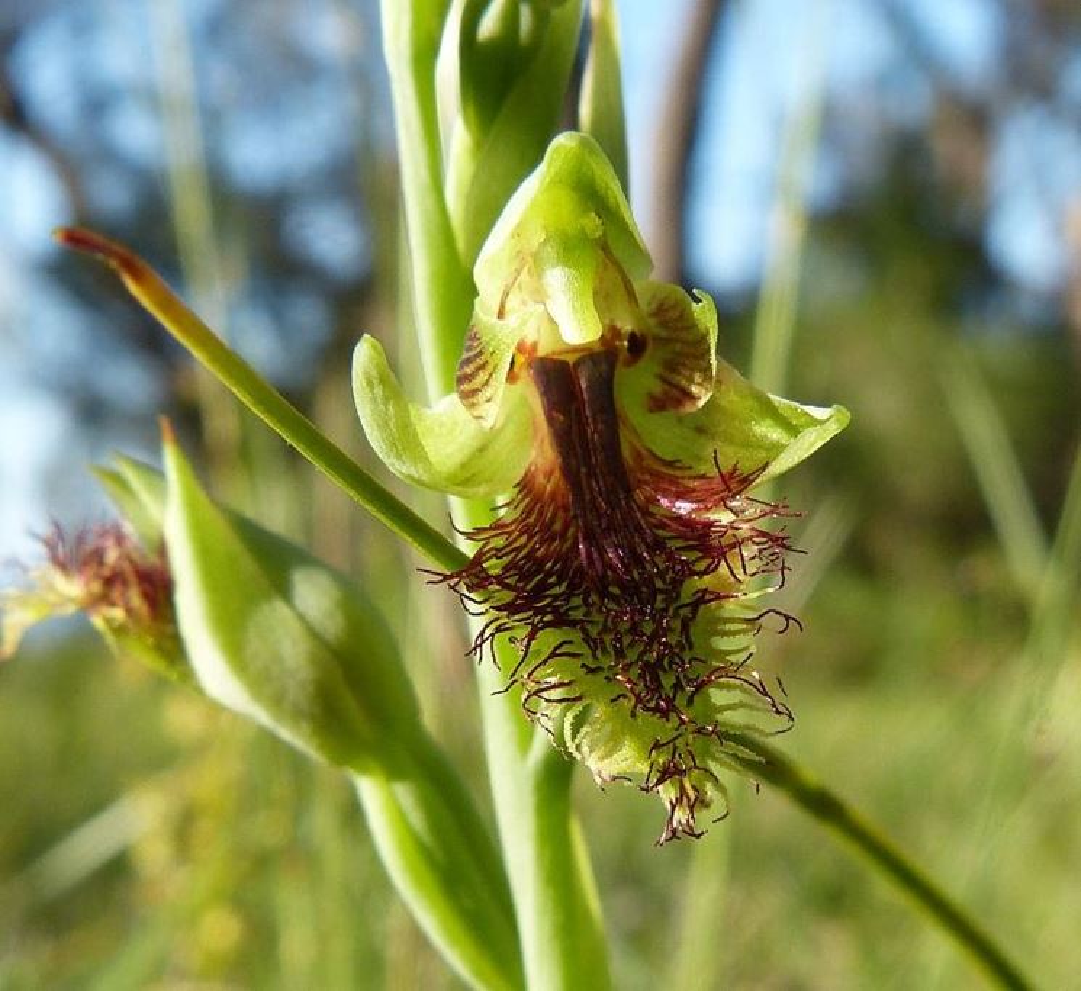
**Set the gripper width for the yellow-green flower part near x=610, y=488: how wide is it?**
0.6 inches

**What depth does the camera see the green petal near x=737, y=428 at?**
2.9 inches

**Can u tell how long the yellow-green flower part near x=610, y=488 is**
0.9 inches

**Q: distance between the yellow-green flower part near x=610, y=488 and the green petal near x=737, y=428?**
0.2 inches

